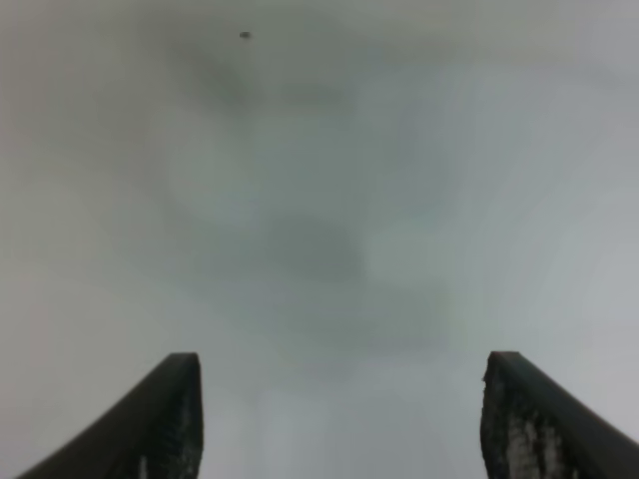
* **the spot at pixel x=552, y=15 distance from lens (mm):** 181
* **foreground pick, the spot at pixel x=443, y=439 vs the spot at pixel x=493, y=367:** spot at pixel x=493, y=367
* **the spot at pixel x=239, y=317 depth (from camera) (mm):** 196
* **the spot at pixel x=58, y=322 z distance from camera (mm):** 202
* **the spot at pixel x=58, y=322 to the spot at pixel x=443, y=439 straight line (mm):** 130
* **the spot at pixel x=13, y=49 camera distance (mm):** 201
